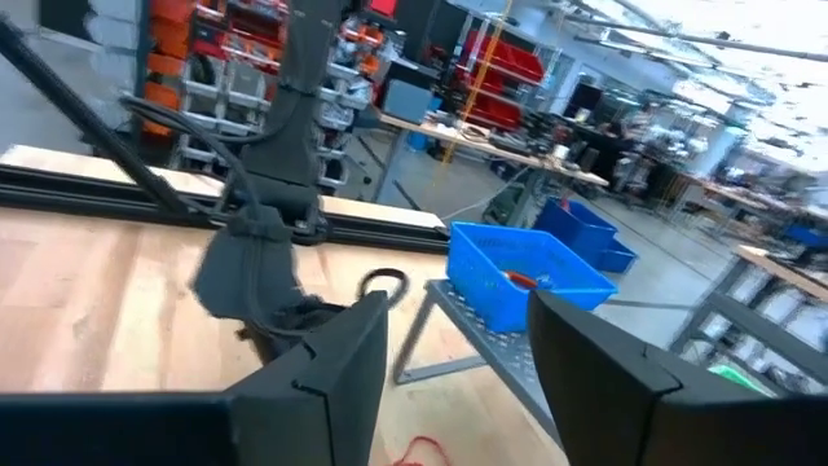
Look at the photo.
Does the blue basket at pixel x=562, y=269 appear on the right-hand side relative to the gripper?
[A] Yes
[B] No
[A] Yes
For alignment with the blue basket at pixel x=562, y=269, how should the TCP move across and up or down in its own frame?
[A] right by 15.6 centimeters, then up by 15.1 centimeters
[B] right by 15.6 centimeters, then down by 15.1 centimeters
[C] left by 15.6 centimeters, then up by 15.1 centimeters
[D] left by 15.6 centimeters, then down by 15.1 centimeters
[B] right by 15.6 centimeters, then down by 15.1 centimeters
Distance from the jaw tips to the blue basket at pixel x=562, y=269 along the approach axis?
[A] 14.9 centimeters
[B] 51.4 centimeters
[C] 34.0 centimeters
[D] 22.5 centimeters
[C] 34.0 centimeters
